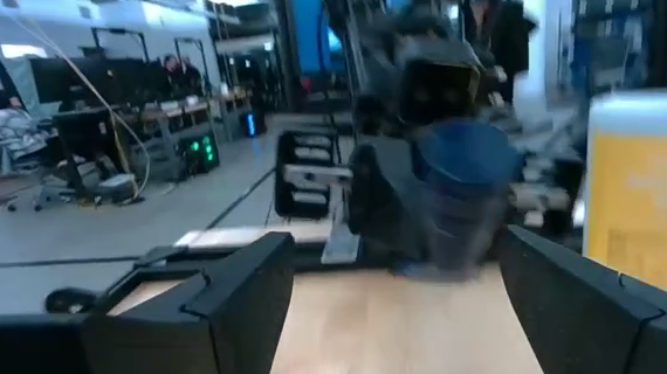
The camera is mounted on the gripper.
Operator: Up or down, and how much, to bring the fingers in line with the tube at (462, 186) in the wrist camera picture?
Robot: 0.006 meters up
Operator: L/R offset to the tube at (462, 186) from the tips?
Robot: 0.025 meters to the right
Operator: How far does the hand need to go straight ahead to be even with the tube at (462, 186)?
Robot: 0.024 meters
